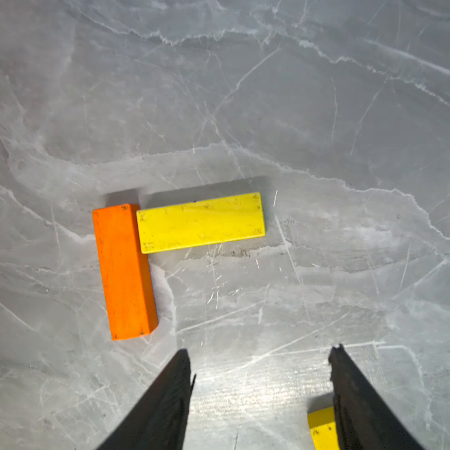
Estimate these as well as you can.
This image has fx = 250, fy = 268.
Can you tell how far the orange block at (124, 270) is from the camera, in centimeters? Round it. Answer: 18
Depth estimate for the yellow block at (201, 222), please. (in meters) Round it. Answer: 0.18
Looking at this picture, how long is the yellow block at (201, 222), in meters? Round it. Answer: 0.09
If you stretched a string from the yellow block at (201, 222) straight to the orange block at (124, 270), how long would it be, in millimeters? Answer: 64
